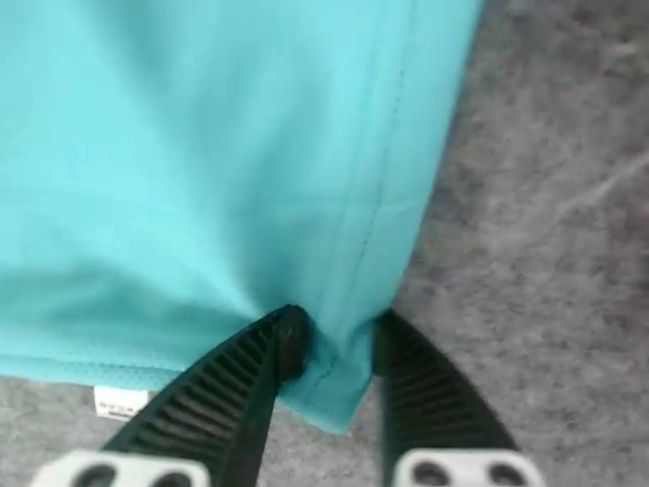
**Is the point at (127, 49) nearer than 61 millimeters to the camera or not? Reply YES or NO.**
NO

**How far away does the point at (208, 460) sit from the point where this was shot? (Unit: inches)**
~3.1 inches

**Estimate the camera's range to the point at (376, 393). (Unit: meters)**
~0.121 meters

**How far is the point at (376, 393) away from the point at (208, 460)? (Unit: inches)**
~2.1 inches

